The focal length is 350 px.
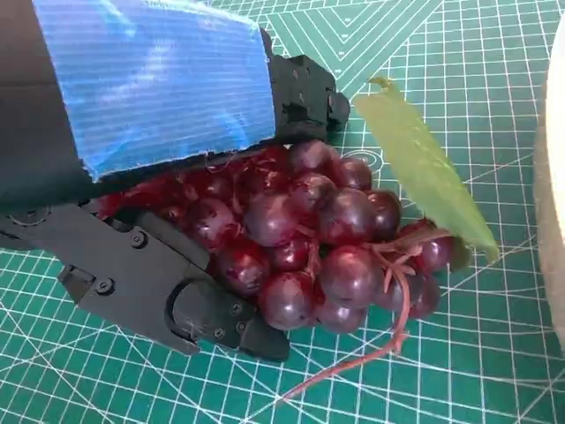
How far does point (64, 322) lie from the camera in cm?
15.7

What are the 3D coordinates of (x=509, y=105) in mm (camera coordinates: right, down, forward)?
(110, -52, 165)

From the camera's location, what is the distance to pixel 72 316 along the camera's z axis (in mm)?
158

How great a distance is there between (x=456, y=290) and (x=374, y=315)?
0.103 ft

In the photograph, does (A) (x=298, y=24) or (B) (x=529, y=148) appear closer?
(B) (x=529, y=148)

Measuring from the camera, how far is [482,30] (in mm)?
198

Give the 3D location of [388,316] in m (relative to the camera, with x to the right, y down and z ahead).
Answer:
(0.040, 0.038, 0.127)

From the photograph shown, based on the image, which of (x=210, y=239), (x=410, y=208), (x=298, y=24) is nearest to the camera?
(x=210, y=239)

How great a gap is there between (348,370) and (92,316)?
4.52 inches

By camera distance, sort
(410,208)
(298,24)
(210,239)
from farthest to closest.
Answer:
1. (298,24)
2. (410,208)
3. (210,239)

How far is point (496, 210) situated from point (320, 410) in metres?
0.102

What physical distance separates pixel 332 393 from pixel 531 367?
63 mm

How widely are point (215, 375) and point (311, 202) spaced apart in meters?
0.076

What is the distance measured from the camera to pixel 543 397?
0.340ft

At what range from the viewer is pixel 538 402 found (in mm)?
103

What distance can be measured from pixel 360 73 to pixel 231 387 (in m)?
0.176

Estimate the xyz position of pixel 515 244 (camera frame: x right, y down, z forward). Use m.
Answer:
(0.088, 0.011, 0.129)

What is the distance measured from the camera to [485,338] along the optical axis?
116 millimetres

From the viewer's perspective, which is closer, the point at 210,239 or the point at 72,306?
the point at 210,239

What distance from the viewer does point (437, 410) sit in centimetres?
10.8

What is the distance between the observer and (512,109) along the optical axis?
0.535 ft

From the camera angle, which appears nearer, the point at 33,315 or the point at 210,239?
the point at 210,239

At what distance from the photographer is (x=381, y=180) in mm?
158
